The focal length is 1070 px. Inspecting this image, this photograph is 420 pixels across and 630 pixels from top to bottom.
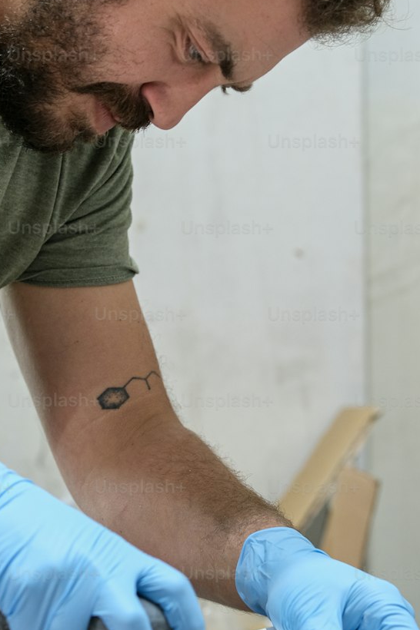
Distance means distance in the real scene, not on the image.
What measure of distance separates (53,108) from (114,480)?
53 centimetres

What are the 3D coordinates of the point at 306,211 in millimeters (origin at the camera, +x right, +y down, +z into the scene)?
(235, -252, 2602)

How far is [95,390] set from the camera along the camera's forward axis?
1.55 metres

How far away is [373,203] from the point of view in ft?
8.93

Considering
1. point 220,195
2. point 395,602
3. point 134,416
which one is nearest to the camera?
point 395,602

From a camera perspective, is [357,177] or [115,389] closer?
[115,389]

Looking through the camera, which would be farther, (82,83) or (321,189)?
(321,189)

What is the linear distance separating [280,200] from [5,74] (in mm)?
1336

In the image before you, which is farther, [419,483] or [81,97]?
[419,483]

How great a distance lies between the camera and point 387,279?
2.76 metres

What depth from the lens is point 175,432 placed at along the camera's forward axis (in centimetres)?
154

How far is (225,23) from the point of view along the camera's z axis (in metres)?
1.23

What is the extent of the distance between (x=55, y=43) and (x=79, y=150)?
0.26 metres

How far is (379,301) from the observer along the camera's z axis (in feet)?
9.09

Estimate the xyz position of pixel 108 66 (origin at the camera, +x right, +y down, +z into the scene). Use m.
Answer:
(-0.12, -0.31, 1.30)

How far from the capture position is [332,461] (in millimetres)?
2537

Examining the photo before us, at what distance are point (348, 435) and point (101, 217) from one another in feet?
3.98

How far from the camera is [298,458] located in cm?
267

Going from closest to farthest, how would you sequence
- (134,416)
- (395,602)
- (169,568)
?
(169,568) → (395,602) → (134,416)

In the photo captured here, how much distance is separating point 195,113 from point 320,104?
31 centimetres

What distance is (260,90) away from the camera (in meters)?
2.53

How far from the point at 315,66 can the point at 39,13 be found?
1380 millimetres

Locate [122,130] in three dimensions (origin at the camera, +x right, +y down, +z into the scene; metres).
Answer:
(-0.13, -0.27, 1.54)
